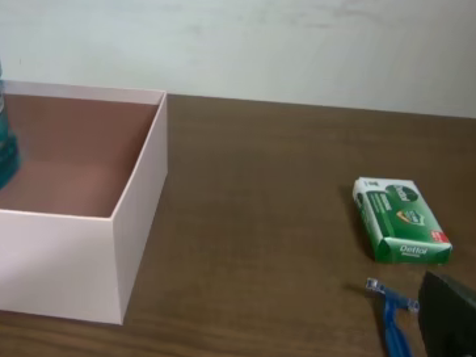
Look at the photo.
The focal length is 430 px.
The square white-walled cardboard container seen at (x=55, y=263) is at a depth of 25.9 centimetres.
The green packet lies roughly 30.0 centimetres from the fingertips.
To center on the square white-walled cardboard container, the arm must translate left.
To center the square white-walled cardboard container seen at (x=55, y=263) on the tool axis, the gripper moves 8.5 centimetres left and 10.3 centimetres down.
